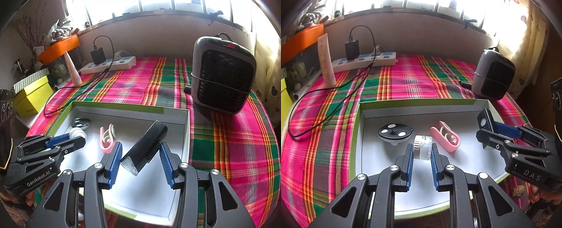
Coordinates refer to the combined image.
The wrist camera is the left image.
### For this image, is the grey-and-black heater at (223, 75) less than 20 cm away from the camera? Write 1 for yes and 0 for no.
1

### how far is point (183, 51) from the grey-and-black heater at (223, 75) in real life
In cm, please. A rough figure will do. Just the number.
35

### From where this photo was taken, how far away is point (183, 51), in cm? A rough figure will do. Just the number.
38

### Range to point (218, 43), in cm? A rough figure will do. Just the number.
9

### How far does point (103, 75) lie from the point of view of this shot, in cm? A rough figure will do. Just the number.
34

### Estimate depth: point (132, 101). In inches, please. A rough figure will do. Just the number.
9

